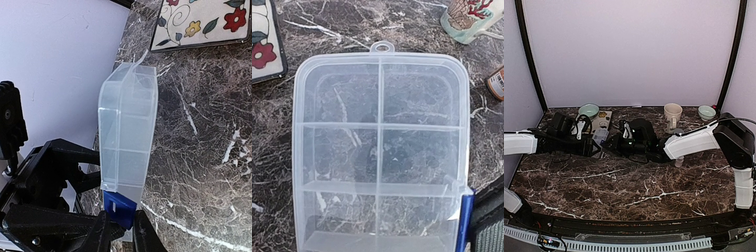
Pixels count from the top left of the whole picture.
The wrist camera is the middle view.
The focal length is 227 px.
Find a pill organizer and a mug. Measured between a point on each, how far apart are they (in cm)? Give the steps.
Pill organizer: pixel (379, 150), depth ≈ 8.3 cm
Mug: pixel (476, 15), depth ≈ 29.2 cm
Gap in the image plane ≈ 28.5 cm
Depth gap = 29.2 - 8.3 = 20.9 cm
Total distance = √(gap in the image plane² + depth gap²) = √(28.5² + 20.9²) = 35.3 cm
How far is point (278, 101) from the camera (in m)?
0.209
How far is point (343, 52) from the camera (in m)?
0.255
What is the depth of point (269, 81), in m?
0.211
